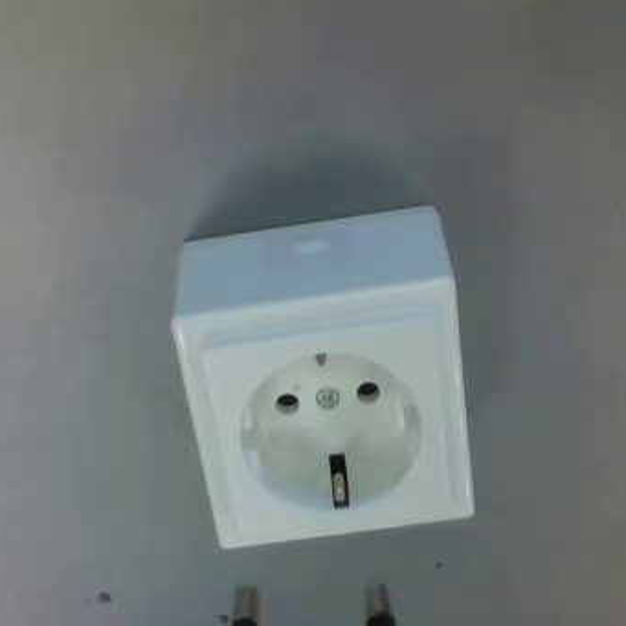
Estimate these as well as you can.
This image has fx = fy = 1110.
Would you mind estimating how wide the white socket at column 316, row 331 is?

The breadth of the white socket at column 316, row 331 is about 2.3 inches.

